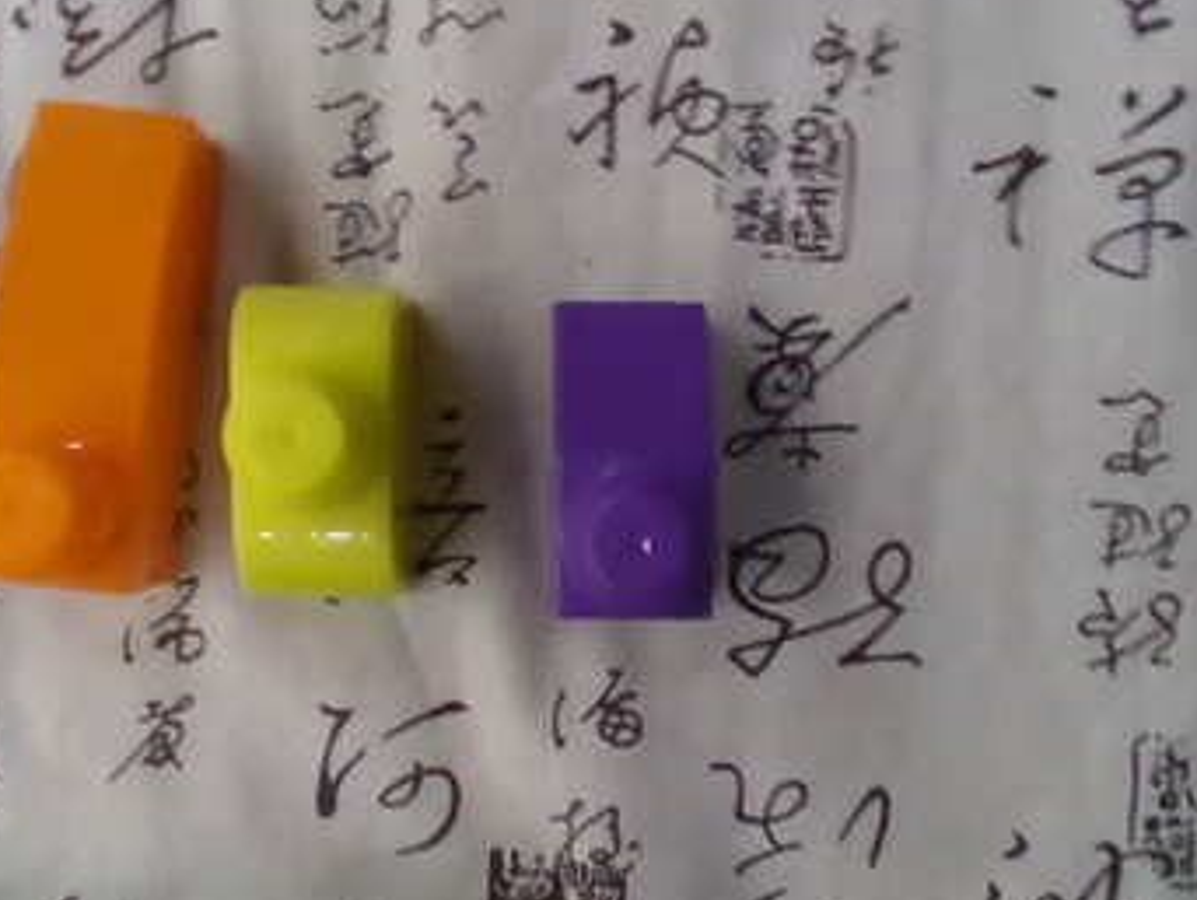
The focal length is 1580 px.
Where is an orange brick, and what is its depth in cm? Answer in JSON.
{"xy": [64, 485], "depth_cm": 27.7}
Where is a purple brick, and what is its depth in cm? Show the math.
Pixel: (631, 404)
Opposite edges: (558, 460), (715, 460)
Apparent span = 715 - 558 = 157 px
Actual span ≈ 3.0 cm
Depth = focal length * actual span / apparent span = 1580 * 3.0 / 157 = 30.2 cm
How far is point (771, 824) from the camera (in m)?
0.33
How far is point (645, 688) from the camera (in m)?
0.33
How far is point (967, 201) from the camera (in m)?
0.33
